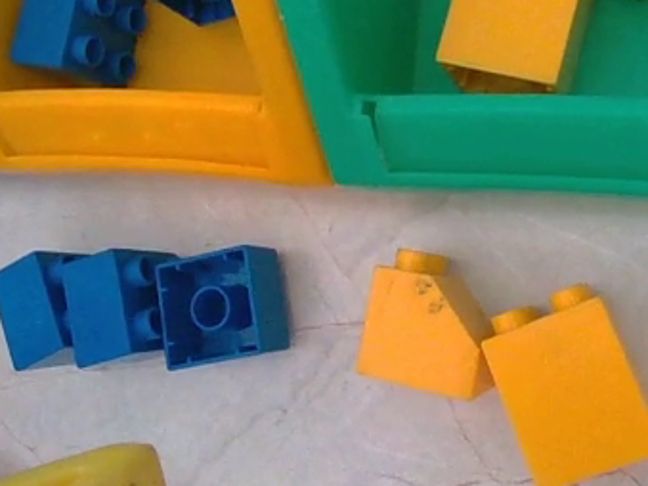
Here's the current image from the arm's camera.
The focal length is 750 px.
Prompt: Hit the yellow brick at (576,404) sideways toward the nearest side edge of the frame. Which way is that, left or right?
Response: right

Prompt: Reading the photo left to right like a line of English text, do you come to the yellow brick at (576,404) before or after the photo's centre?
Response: after

